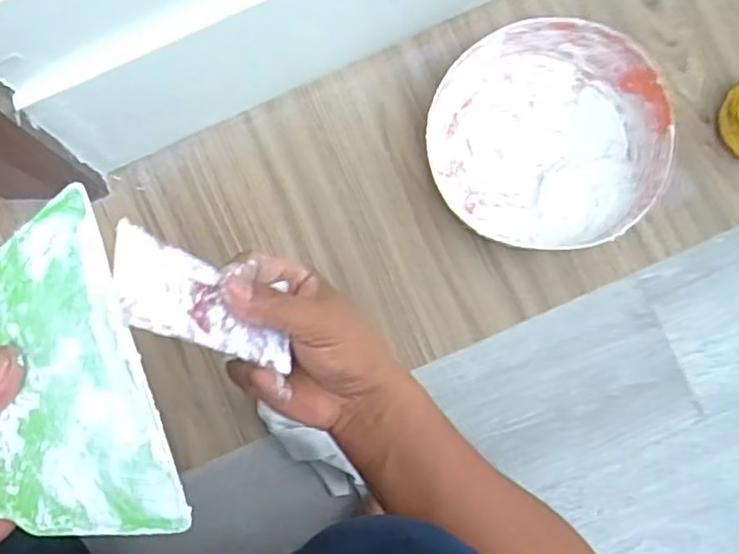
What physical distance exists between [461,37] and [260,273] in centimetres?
39.6

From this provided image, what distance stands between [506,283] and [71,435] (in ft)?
1.44

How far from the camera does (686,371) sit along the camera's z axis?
25.76 inches

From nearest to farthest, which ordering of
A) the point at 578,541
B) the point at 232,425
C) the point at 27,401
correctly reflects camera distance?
1. the point at 27,401
2. the point at 578,541
3. the point at 232,425

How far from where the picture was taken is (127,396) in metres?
0.32

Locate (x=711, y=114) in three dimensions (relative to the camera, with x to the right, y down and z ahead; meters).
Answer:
(0.324, -0.154, 0.693)

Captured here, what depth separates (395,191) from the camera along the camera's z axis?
0.67 meters

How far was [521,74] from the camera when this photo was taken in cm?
68.5

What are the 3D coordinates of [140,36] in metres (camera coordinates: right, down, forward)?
(-0.173, -0.179, 0.511)

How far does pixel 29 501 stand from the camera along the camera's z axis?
34.5 centimetres

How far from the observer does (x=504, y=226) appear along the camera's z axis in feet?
2.19

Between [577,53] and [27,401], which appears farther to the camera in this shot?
[577,53]

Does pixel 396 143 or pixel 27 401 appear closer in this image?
pixel 27 401

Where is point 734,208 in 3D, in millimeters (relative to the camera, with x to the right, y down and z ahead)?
(342, -63, 684)

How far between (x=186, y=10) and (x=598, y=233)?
0.41m

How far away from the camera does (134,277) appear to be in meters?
0.32

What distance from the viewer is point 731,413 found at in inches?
25.92

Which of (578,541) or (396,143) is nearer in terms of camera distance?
(578,541)

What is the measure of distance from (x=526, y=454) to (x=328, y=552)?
0.41 m

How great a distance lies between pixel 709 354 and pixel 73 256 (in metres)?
0.57

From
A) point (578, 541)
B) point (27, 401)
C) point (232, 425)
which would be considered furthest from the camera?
point (232, 425)

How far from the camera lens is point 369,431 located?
1.364 feet

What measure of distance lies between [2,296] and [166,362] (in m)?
0.30
